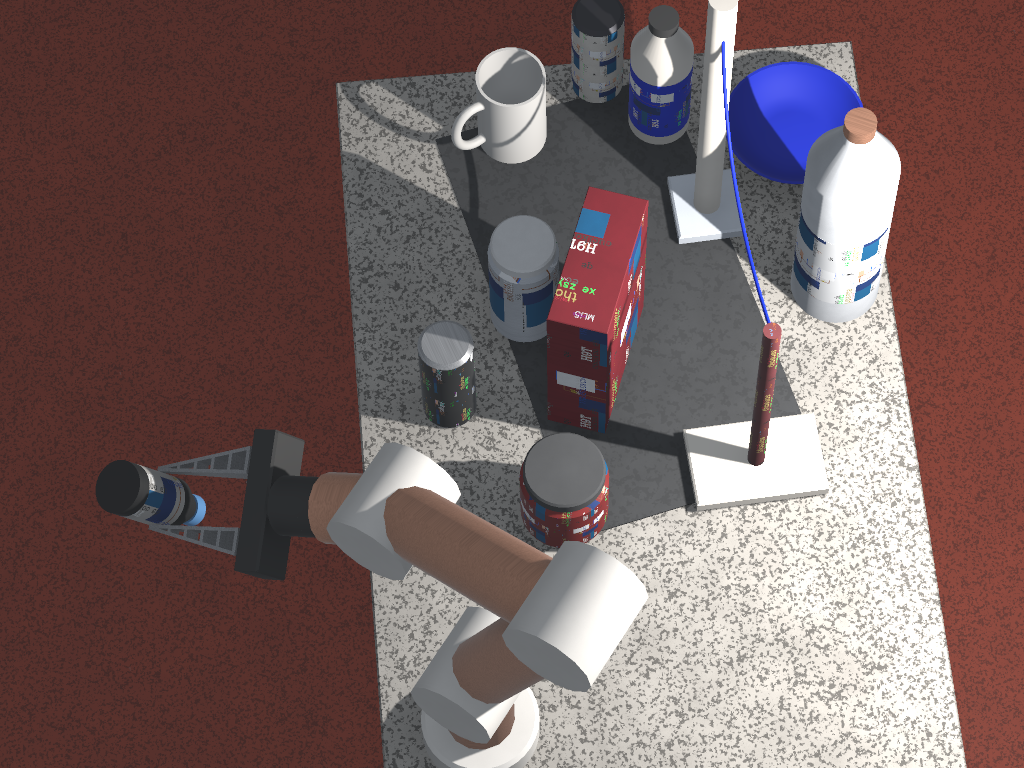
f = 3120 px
### What's the range from the camera to the bottle at (147,495)? I need it in meters. Roughly is fine.
2.8

### How far away does the bowl at (786,116) sit from the point where this was shot? I need it in meters. Roughly is fine.
3.2

### between the spot at (50,521) and the box at (596,309) which is further from camera
spot at (50,521)

### Give me the range from the camera to the spot at (480,731). I need it in meters. Roughly is fine.
2.8

### Work out how far the spot at (696,38) is from the camera's viewpoint. I need it in meters. Roughly is fine.
4.1

### Could you tell me how far apart the bowl at (786,116) and the bottle at (147,495) really are? I need it in meters. Roughly is fine.
0.8

### Which is closer: the spot at (446,339), the spot at (159,377)?
spot at (446,339)

